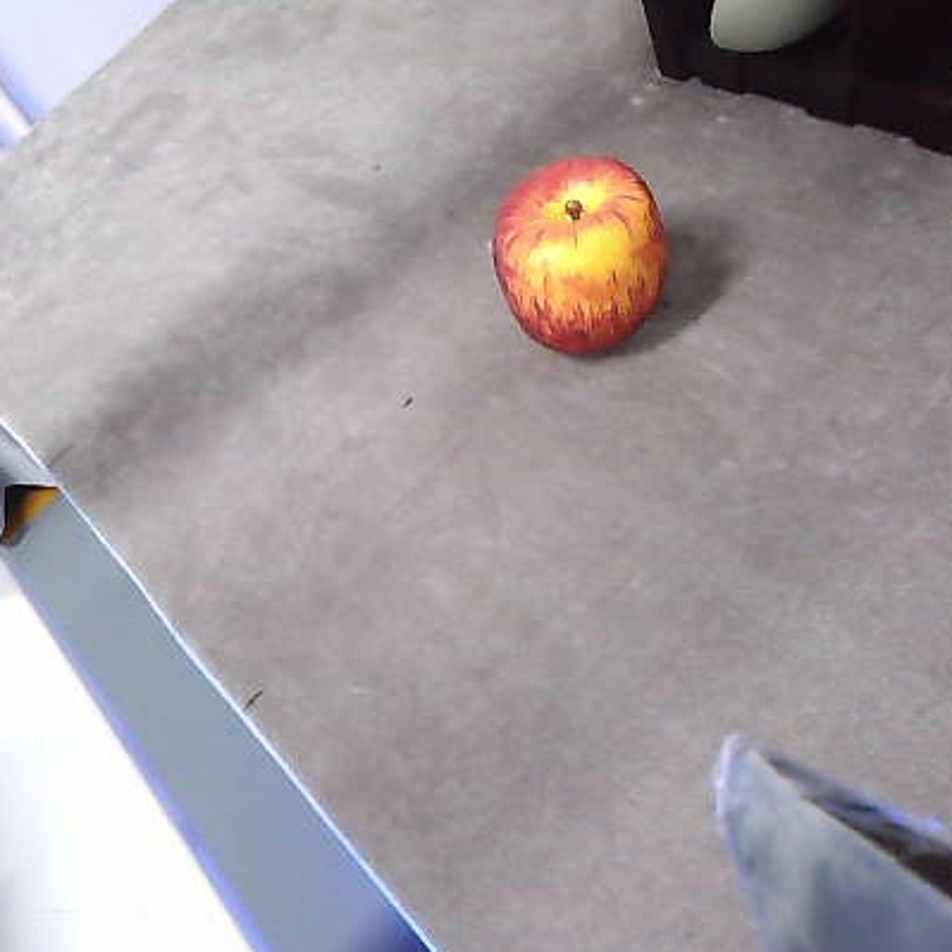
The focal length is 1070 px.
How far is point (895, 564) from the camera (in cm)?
36.6
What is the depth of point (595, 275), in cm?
42.4
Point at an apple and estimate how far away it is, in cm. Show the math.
Pixel: (580, 246)
Endpoints: (580, 158), (580, 351)
Size in pixels = 351 - 158 = 193 px
Actual size ~ 7.7 cm
Distance = focal length * actual size / size in pixels = 1070 * 7.7 / 193 = 42.7 cm
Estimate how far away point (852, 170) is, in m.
0.461
